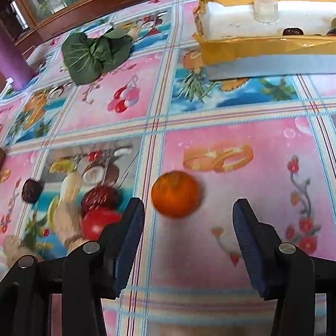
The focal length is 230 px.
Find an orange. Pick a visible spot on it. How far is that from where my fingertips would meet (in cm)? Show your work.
Where the fingertips would meet: at (189, 206), depth ≈ 12.9 cm
Orange: at (176, 194), depth ≈ 13.9 cm
Forward = object depth − fingertip depth = 13.9 − 12.9 = 1.0 cm
Right of the fingertips ≈ -0.8 cm
Down from the fingertips ≈ -0.5 cm
Distance = √(forward² + right² + down²) = √(1.0² + (-0.8)² + (-0.5)²) = 1.4 cm
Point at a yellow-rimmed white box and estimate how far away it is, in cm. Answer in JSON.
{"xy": [314, 52], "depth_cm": 17.6}
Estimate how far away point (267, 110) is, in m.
0.191
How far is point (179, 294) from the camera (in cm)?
12.1
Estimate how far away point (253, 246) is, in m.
0.081
